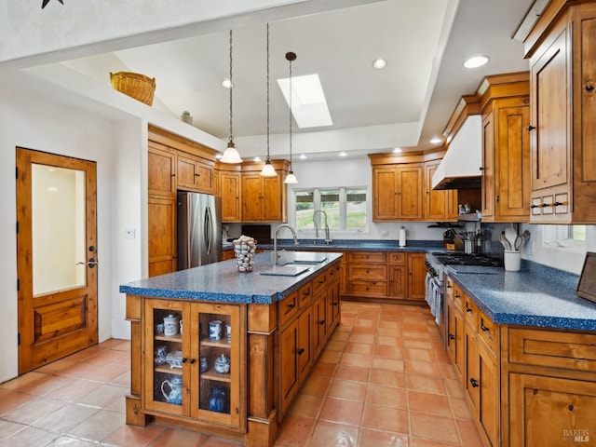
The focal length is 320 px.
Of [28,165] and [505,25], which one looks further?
[28,165]

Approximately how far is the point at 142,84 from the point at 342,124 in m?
2.84

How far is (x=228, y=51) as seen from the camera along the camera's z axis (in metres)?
3.78

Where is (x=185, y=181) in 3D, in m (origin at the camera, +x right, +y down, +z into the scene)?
(-1.55, -0.58, 4.39)

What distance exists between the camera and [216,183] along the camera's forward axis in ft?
18.6

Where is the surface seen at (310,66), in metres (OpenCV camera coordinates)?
(0.15, -1.91, 3.88)

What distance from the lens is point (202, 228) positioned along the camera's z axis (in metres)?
4.37

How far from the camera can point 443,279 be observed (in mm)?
3176

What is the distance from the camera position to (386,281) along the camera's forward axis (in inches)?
200

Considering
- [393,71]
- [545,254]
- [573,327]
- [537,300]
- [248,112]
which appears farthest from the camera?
[248,112]

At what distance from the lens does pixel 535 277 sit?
248 cm

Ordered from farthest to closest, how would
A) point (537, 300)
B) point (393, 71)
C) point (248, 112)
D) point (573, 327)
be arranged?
point (248, 112) → point (393, 71) → point (537, 300) → point (573, 327)

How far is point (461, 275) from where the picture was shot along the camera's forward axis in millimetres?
2537

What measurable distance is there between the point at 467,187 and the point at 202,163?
11.9ft

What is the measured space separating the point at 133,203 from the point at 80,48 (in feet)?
6.00

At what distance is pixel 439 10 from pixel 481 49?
1.17m

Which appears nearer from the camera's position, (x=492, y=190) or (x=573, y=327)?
(x=573, y=327)

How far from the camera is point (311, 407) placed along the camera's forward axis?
2.28 meters

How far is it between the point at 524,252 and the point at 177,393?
307 cm

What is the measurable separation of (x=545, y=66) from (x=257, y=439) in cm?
259

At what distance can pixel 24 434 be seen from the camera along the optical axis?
198 centimetres

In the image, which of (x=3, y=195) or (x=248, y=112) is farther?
(x=248, y=112)

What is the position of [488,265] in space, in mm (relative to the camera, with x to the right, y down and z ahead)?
(1797, 400, 3012)
